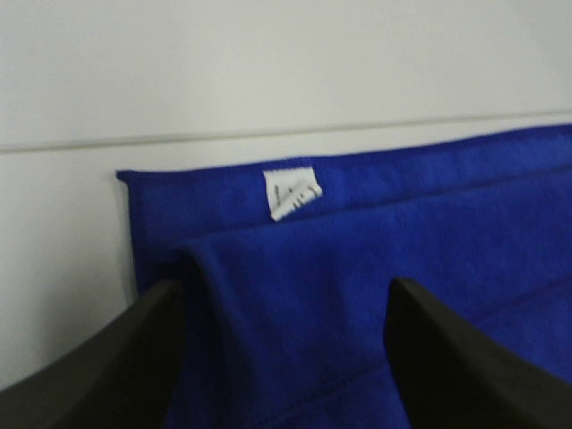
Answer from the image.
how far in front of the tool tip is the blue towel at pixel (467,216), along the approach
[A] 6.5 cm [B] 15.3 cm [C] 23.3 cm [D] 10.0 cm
D

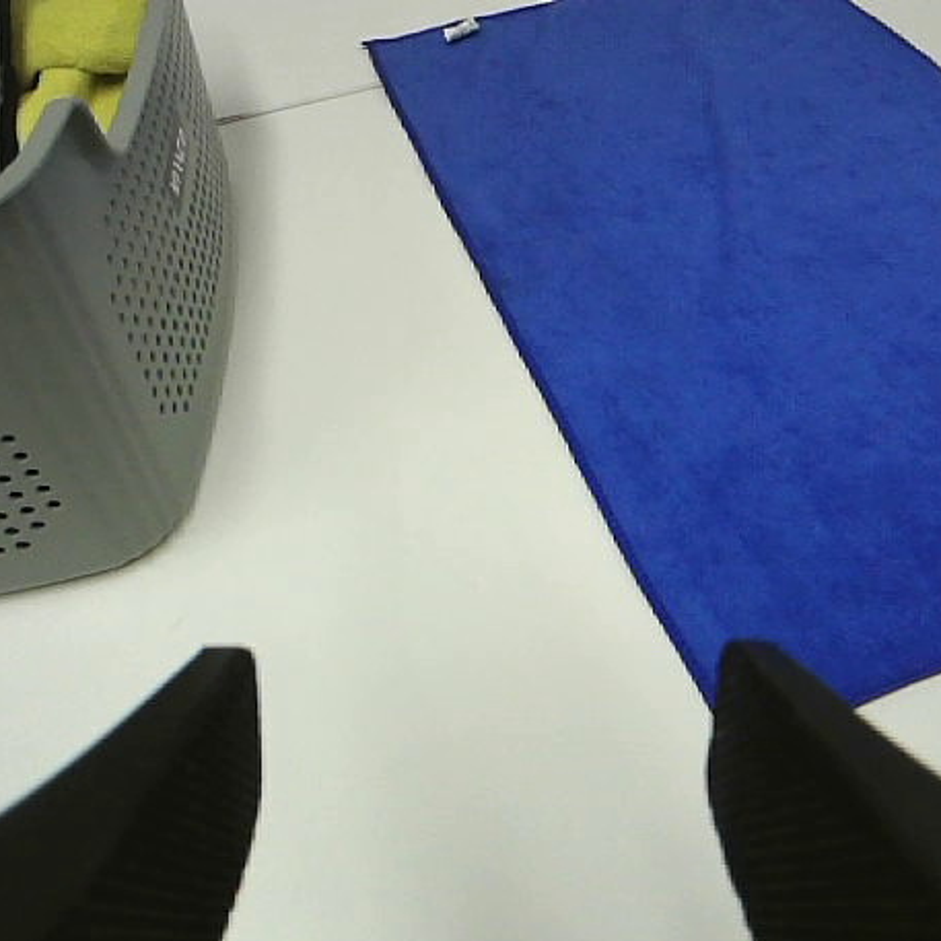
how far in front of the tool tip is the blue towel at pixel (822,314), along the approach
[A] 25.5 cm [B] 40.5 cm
B

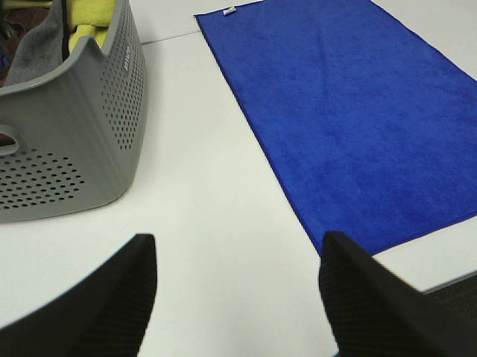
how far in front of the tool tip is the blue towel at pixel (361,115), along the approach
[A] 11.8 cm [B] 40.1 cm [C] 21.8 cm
B

